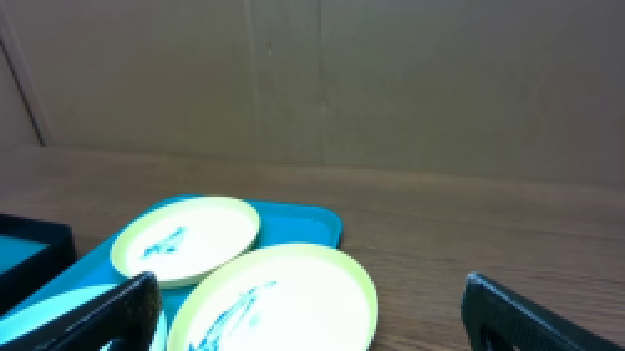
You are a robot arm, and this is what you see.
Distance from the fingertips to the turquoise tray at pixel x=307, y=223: 36 centimetres.
